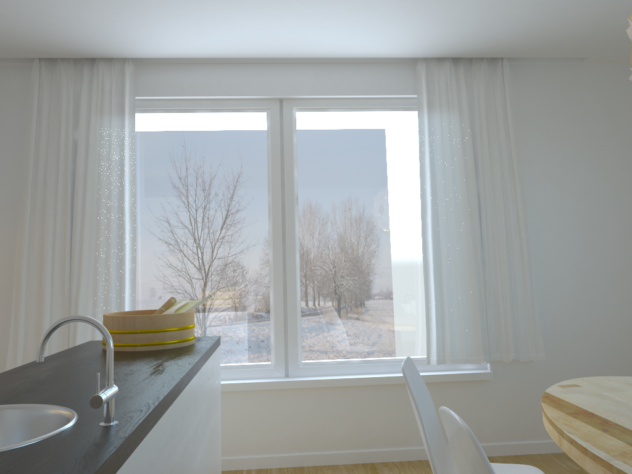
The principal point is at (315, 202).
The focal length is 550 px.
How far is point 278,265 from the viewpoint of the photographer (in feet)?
12.2

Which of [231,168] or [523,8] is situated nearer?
[523,8]

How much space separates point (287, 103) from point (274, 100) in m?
0.09

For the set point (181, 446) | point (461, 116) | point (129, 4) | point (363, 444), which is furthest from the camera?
point (461, 116)

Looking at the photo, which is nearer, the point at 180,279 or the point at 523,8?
the point at 523,8

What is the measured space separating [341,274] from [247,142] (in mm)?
1132

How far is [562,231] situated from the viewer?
12.6ft

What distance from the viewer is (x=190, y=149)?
12.5 feet

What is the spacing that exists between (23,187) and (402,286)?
8.57ft

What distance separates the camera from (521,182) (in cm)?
379

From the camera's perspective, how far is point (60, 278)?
11.5ft

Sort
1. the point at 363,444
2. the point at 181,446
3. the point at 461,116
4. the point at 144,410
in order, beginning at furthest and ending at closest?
the point at 461,116 → the point at 363,444 → the point at 181,446 → the point at 144,410

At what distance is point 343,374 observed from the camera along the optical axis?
366 cm

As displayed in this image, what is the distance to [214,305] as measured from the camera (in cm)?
370

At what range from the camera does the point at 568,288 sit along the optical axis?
12.4ft

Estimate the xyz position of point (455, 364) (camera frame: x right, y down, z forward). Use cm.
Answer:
(95, 110, 372)

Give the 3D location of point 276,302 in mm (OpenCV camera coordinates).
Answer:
(-269, 674, 3695)

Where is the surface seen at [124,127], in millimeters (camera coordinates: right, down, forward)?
(-1278, -501, 3643)

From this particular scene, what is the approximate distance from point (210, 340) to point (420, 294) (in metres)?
1.84

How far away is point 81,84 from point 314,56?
1585 millimetres

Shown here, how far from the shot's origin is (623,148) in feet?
12.9

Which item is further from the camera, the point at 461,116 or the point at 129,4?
the point at 461,116

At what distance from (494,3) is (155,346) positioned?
2514mm
